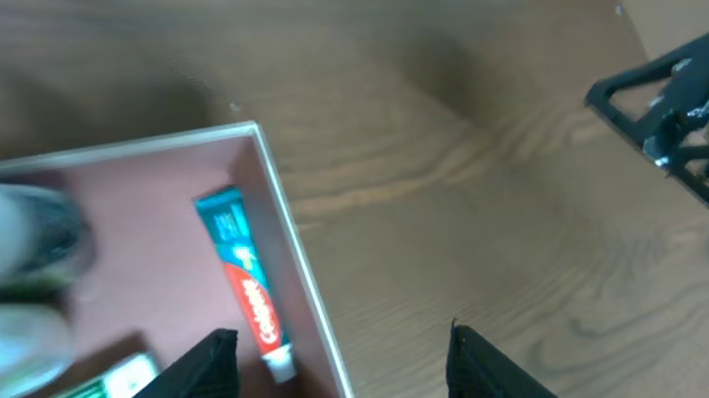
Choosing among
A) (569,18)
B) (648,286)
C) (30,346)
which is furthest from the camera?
(569,18)

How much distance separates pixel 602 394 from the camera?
1.501 ft

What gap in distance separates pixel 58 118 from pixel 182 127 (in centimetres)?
8.4

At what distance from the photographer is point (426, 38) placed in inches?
18.74

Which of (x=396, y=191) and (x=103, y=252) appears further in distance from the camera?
(x=396, y=191)

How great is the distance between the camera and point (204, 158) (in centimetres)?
27.4

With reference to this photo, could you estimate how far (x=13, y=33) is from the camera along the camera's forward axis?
290mm

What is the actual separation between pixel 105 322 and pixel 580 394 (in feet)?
1.47

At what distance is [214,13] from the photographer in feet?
1.20

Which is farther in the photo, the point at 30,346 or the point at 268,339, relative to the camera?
the point at 268,339

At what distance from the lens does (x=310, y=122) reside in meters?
0.38

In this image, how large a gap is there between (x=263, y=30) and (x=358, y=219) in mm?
193

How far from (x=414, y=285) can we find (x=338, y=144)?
0.477 feet

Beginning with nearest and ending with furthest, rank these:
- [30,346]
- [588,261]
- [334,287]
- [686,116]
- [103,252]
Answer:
[30,346], [686,116], [103,252], [334,287], [588,261]

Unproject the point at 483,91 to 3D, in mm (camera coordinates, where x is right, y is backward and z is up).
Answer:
(148, -496, 123)

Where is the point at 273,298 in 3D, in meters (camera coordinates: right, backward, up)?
(-0.058, -0.300, -0.071)

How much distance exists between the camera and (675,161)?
0.726 ft

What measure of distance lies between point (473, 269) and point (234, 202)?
9.55 inches

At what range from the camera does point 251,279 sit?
0.30 meters

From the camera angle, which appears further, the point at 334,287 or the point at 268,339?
the point at 334,287

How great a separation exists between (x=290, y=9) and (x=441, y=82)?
0.18 meters

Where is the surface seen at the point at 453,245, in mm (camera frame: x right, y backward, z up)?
(96, -418, -46)

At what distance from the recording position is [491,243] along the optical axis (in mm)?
442
